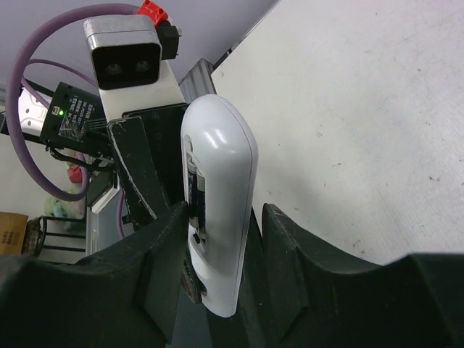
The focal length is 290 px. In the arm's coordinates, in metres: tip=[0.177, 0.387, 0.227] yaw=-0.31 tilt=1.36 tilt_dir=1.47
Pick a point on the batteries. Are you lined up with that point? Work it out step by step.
Batteries: at (193, 185)
Spot straight below the gripper: (224, 208)
Gap right in the picture ≈ 0.002 m
Gap up in the picture ≈ 0.006 m
Picture right, in the arm's axes = (cos(yaw), sin(yaw)) = (cos(-0.31), sin(-0.31)) = (0.952, -0.305)
Picture up, in the arm's axes = (-sin(yaw), cos(yaw)) = (0.305, 0.952)
Move = gap right · picture right + gap up · picture up = 0.002 · (0.952, -0.305) + 0.006 · (0.305, 0.952) = (0.004, 0.005) m
Target = tip + move = (0.177, 0.387) + (0.004, 0.005) = (0.181, 0.392) m
Length of the move = √(0.004² + 0.005²) = 0.006 m
Lined up (within 0.02 m)? 0.006 < 0.02, so yes
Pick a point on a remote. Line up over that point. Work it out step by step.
Remote: at (221, 189)
Spot straight below the gripper: (224, 208)
Gap right in the picture ≈ 0.024 m
Gap up in the picture ≈ -0.002 m
Picture right, in the arm's axes = (cos(yaw), sin(yaw)) = (cos(-0.31), sin(-0.31)) = (0.952, -0.305)
Picture up, in the arm's axes = (-sin(yaw), cos(yaw)) = (0.305, 0.952)
Move = gap right · picture right + gap up · picture up = 0.024 · (0.952, -0.305) + (-0.002) · (0.305, 0.952) = (0.022, -0.009) m
Target = tip + move = (0.177, 0.387) + (0.022, -0.009) = (0.199, 0.378) m
Length of the move = √(0.022² + (-0.009)²) = 0.024 m
Already lined up (within 0.02 m)? 0.024 ≥ 0.02, so no
